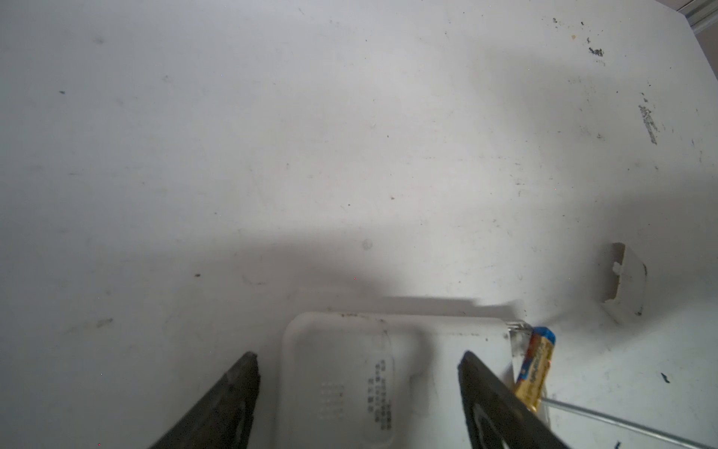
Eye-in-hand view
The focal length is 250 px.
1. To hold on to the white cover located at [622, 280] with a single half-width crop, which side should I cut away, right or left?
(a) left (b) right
(a) left
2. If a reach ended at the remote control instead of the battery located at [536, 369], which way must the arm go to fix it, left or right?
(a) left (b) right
(b) right
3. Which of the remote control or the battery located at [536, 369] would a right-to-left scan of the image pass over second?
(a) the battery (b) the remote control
(b) the remote control
